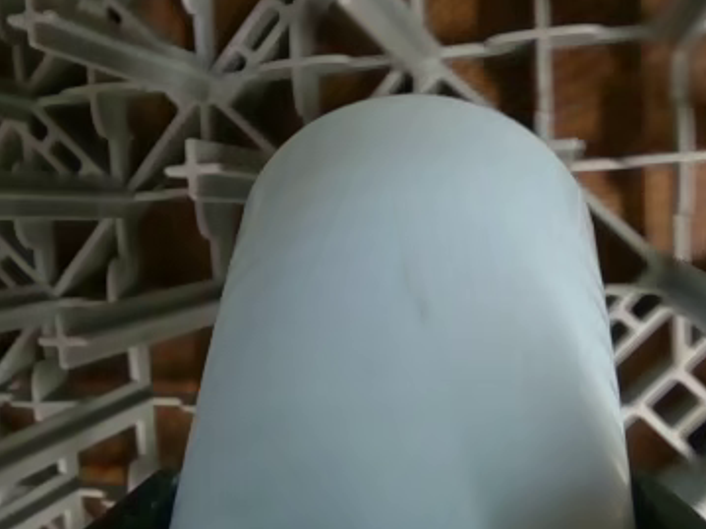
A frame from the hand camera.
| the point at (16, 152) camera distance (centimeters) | 25.6 |
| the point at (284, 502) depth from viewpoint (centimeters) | 7.2 |
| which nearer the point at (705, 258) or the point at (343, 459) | point at (343, 459) |
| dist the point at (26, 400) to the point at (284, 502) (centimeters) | 22.7 |
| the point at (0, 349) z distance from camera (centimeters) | 26.6 |
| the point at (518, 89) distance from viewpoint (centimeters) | 20.1 |
